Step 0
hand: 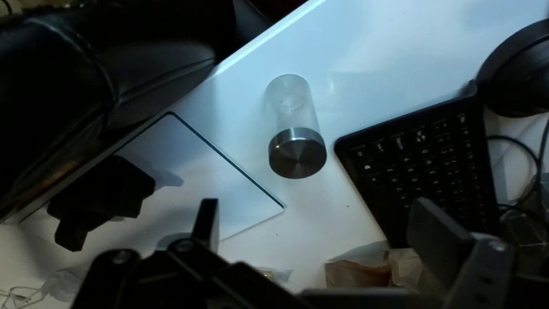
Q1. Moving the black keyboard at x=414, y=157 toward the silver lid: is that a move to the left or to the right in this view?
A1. left

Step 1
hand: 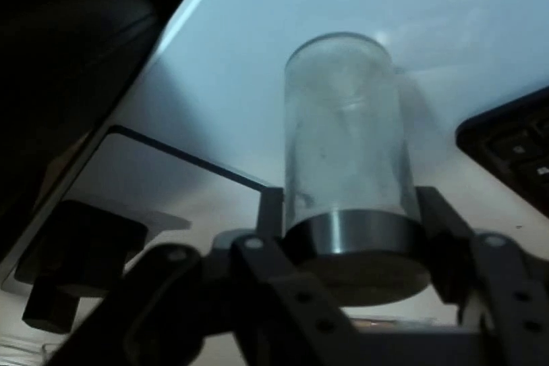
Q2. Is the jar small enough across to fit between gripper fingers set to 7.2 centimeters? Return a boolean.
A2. true

